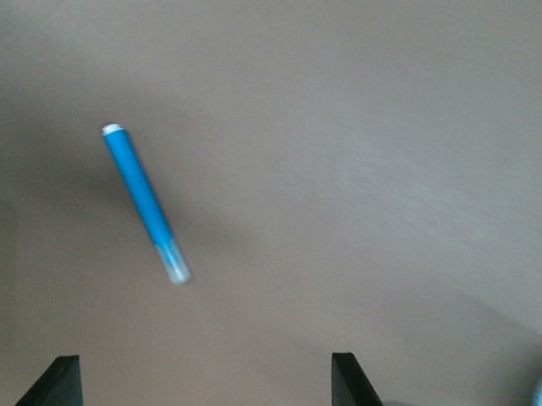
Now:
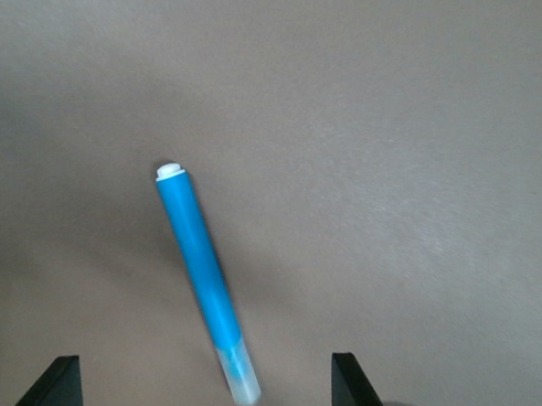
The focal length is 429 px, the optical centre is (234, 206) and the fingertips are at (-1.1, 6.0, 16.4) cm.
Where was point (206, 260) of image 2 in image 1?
[142, 188]
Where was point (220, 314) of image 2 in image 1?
[155, 224]
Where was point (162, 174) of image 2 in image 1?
[106, 131]
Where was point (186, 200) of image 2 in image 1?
[125, 148]
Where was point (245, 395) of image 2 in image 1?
[177, 275]
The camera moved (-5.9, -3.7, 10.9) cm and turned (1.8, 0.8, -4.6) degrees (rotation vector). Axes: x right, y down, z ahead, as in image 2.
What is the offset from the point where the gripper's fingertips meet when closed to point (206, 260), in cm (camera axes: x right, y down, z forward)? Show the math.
Same point in image 1: (142, 188)
Lens distortion: small
Without the rotation = (142, 188) rotated by (-1.8, -0.8, 4.6) degrees = (137, 194)
Disparity in x = 137 - 206 = -69 px
Pixels from centre = 137 - 234 = -97 px
Depth = (focal length · move right - pixels from centre · move ahead) / disparity = (429 · (-5.9) - (-97) · 10.9) / (-69) = (-2531.1 - (-1057.3)) / (-69) = -1473.8 / (-69) = 21.4 cm
Right of the camera = (x - centre x) · depth / focal length = (206 - 234) · 21.4 / 429 = -1.4 cm
Down from the camera = (y - centre y) · depth / focal length = (260 - 206) · 21.4 / 429 = 2.7 cm
From the fingertips = (right, down, depth) - fingertips = (-1.4, 2.7, 21.4) - (-1.1, 6.0, 16.4) = (-0.3, -3.3, 5.0) cm
Would closing now pinch that exact spot? no
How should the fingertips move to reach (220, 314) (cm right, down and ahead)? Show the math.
Same point in image 1: (155, 224)
Lens distortion: small
Without the rotation = (155, 224) rotated by (-1.8, -0.8, 4.6) degrees = (147, 231)
Disparity in y = 231 - 314 = -83 px
Pixels from centre = 231 - 206 = 25 px
Depth = (focal length · move down - pixels from centre · move ahead) / disparity = (429 · (-3.7) - 25 · 10.9) / (-83) = (-1587.3 - 272.5) / (-83) = -1859.8 / (-83) = 22.4 cm
Right of the camera = (x - centre x) · depth / focal length = (220 - 234) · 22.4 / 429 = -0.7 cm
Down from the camera = (y - centre y) · depth / focal length = (314 - 206) · 22.4 / 429 = 5.6 cm
From the fingertips = (right, down, depth) - fingertips = (-0.7, 5.6, 22.4) - (-1.1, 6.0, 16.4) = (0.4, -0.4, 6.0) cm
Would closing now pinch that exact spot? no
